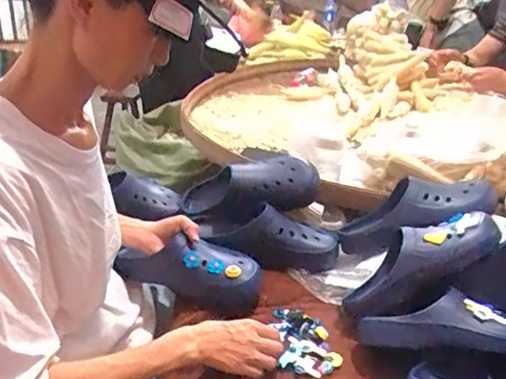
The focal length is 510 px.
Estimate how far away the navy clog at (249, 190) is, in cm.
102.2
